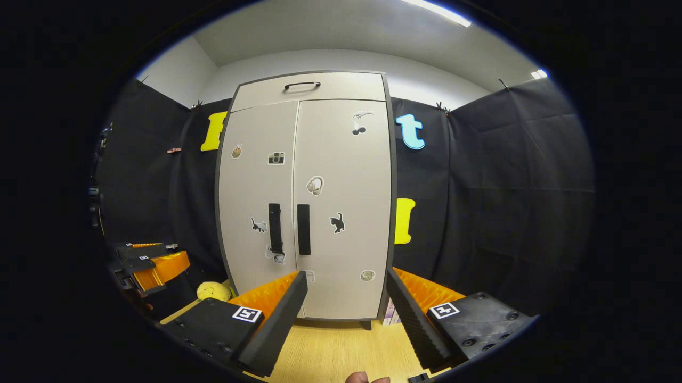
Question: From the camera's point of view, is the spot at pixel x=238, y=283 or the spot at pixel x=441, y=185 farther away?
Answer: The spot at pixel x=441, y=185

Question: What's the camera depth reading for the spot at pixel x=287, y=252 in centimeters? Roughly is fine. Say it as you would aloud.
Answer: Forty-two centimetres

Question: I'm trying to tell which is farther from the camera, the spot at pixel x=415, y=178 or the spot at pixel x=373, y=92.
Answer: The spot at pixel x=415, y=178

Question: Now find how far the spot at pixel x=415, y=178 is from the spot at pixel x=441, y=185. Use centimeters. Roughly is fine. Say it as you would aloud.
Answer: Twenty-one centimetres

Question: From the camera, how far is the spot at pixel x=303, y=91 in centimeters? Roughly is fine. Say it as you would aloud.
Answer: Forty-three centimetres

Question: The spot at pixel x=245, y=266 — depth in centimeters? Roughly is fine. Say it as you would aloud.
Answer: Forty-one centimetres

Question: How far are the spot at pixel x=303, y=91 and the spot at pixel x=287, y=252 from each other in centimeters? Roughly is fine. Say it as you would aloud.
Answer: Fifty-four centimetres

